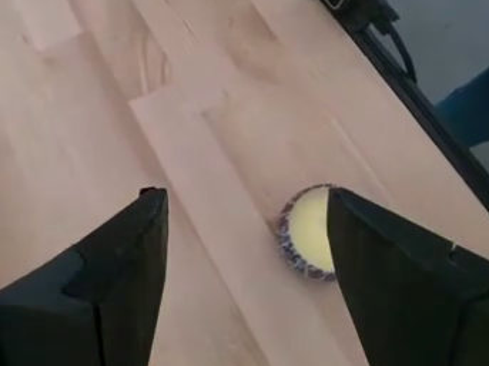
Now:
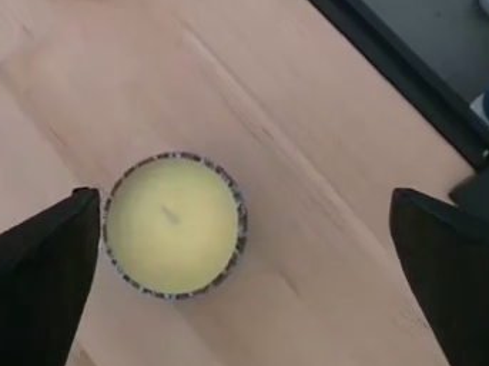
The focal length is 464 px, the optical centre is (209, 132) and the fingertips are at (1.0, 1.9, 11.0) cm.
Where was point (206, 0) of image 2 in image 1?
[346, 101]
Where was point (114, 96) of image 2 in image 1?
[280, 147]
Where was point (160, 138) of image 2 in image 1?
[308, 180]
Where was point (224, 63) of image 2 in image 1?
[355, 142]
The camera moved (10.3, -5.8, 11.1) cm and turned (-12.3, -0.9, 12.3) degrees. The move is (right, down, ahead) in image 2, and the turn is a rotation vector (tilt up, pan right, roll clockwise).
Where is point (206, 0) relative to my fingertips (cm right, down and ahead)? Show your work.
Same point in image 1: (346, 101)
Lens distortion: small
With the camera's turn undone = (346, 101) rotated by (12.3, 0.9, -12.3) degrees = (339, -33)
Parallax in x = 339 - 206 = 133 px
Pixels from centre = 339 - 209 = 130 px
Depth = (focal length * move right - pixels from centre * move ahead) / parallax = (464 * 10.3 - 130 * 11.1) / 133 = (4779.2 - 1443) / 133 = 3336.2 / 133 = 25.1 cm
Right of the camera = (x - centre x) * depth / focal length = (206 - 209) * 25.1 / 464 = -0.2 cm
Down from the camera = (y - centre y) * depth / focal length = (0 - 132) * 25.1 / 464 = -7.1 cm
Offset = (right, down, depth) - fingertips = (-0.2, -7.1, 25.1) - (1.0, 1.9, 11.0) = (-1.2, -9.0, 14.1) cm
Is that point where the fingertips would close? no
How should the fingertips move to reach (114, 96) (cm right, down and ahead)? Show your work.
Same point in image 1: (280, 147)
Lens distortion: small
With the camera's turn undone = (280, 147) rotated by (12.3, 0.9, -12.3) degrees = (280, 30)
Parallax in x = 280 - 114 = 166 px
Pixels from centre = 280 - 209 = 71 px
Depth = (focal length * move right - pixels from centre * move ahead) / parallax = (464 * 10.3 - 71 * 11.1) / 166 = (4779.2 - 788.1) / 166 = 3991.1 / 166 = 24.0 cm
Right of the camera = (x - centre x) * depth / focal length = (114 - 209) * 24.0 / 464 = -4.9 cm
Down from the camera = (y - centre y) * depth / focal length = (96 - 132) * 24.0 / 464 = -1.9 cm
Offset = (right, down, depth) - fingertips = (-4.9, -1.9, 24.0) - (1.0, 1.9, 11.0) = (-5.9, -3.8, 13.0) cm
Is that point where the fingertips would close? no
